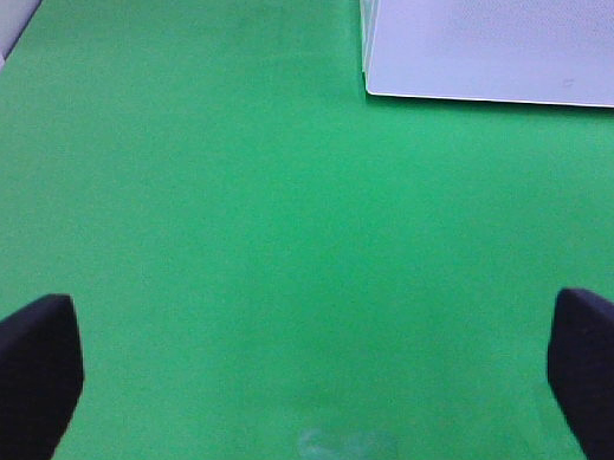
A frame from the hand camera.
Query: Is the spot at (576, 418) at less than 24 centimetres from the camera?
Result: yes
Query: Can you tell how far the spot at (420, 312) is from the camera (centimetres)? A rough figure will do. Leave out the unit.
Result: 41
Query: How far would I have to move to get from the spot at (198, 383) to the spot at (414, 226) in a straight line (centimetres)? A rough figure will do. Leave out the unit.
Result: 20
